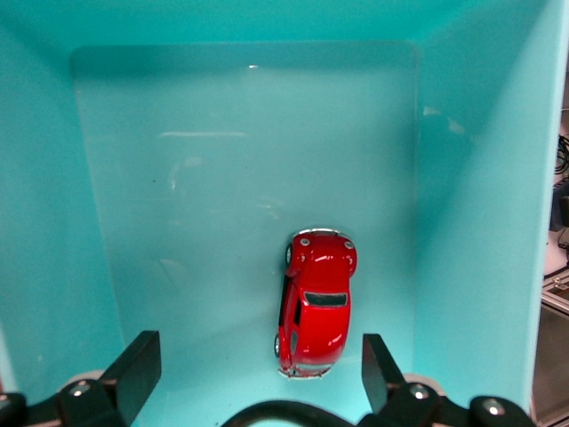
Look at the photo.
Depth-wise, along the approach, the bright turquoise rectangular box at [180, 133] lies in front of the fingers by 6.2 cm.
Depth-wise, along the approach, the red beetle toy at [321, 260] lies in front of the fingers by 5.8 cm.
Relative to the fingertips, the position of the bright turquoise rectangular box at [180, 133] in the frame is higher.
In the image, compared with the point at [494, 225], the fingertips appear lower.
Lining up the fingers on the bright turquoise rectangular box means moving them 5.4 cm to the left and 10.4 cm up.
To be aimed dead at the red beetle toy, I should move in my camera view up.
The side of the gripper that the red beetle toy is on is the right.
